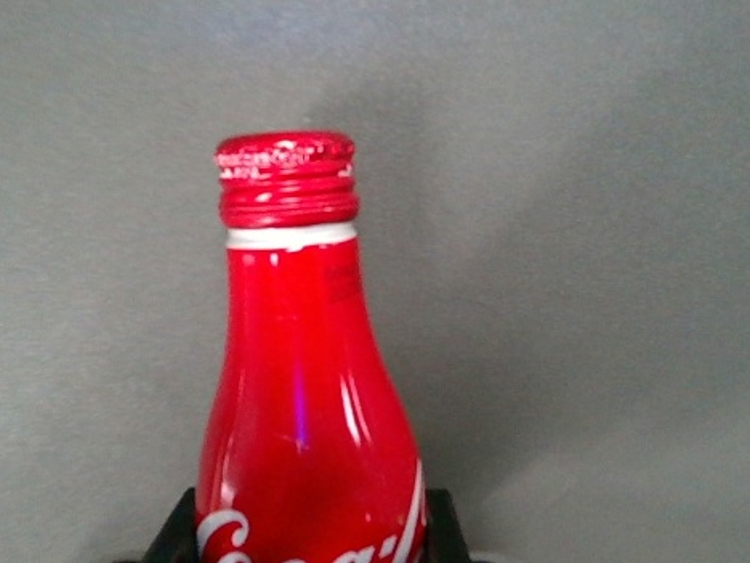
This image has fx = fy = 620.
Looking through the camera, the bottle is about 11 cm away.
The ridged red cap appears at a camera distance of 11 cm.
